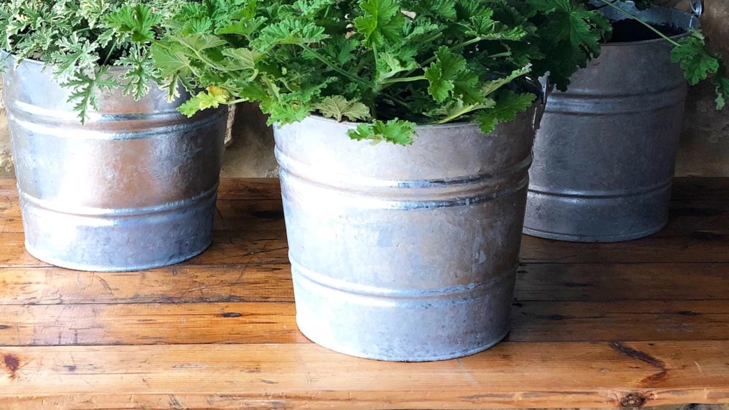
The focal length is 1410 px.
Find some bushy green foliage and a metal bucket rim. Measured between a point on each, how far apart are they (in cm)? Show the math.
Bushy green foliage: at (350, 32), depth ≈ 145.0 cm
Metal bucket rim: at (420, 127), depth ≈ 136.3 cm
Difference in the image plane ≈ 11.0 cm
Depth difference = 145.0 - 136.3 = 8.7 cm
Straight-line distance = √(difference in the image plane² + depth difference²) = √(11.0² + 8.7²) = 14.0 cm
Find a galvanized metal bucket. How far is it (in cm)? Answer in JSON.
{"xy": [405, 235], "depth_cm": 139.0}
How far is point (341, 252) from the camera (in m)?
1.414
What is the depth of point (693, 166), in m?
1.947
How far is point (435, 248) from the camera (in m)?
1.394
